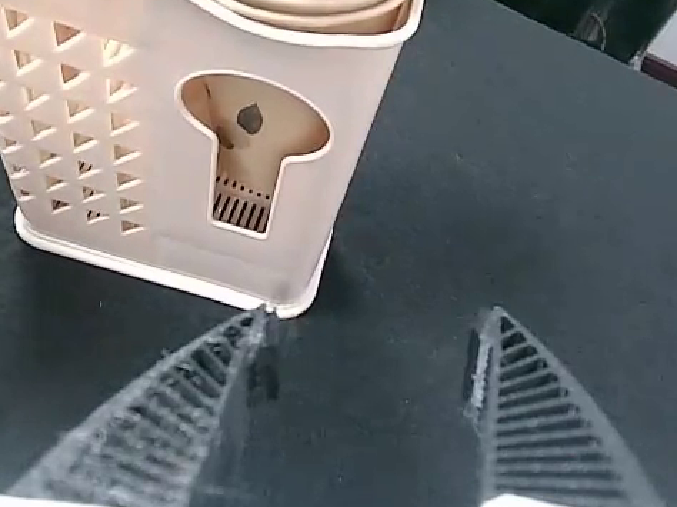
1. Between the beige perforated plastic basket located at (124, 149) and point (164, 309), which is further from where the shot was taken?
point (164, 309)
